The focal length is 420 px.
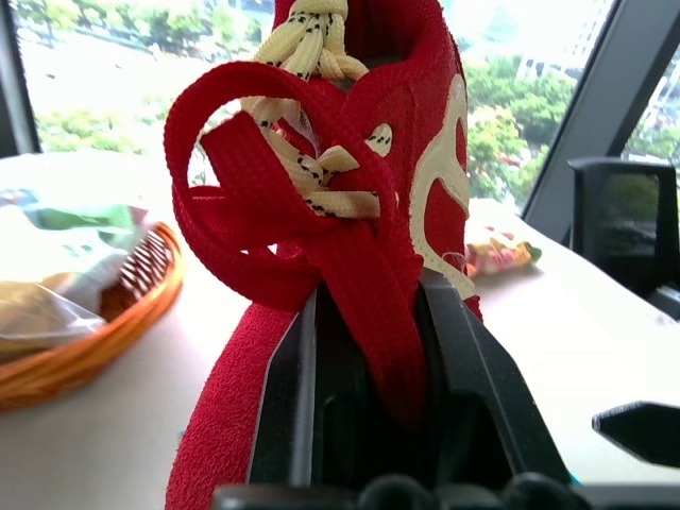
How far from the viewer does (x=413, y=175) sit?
0.314 ft

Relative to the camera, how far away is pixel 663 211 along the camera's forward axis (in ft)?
3.144

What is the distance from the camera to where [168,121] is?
0.229ft

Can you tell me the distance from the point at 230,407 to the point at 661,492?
2.60 inches

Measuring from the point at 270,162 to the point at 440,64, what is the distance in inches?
2.22

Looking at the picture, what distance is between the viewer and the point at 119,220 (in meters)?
0.354

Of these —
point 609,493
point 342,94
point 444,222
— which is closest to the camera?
point 609,493

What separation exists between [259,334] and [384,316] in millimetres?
32

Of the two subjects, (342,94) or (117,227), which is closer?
(342,94)

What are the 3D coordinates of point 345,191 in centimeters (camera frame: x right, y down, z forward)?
(0.1, -1.1, 7.5)

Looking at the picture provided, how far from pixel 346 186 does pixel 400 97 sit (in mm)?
28

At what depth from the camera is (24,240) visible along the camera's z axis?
30.9 centimetres

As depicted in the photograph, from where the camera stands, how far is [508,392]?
5.8cm

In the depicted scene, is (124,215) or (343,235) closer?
(343,235)

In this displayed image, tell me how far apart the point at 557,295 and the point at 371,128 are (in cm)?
57.8

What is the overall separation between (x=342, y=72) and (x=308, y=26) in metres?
0.013

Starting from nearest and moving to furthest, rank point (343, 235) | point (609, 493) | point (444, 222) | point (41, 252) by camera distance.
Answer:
point (609, 493) → point (343, 235) → point (444, 222) → point (41, 252)

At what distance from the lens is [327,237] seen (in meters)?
0.069

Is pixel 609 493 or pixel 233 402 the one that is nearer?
pixel 609 493

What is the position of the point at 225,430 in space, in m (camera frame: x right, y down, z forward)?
(-0.021, 0.033, 0.078)

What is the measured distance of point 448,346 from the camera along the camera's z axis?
2.41 inches

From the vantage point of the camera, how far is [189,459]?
0.079m

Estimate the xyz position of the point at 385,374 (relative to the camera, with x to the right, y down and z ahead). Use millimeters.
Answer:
(7, 18, 64)
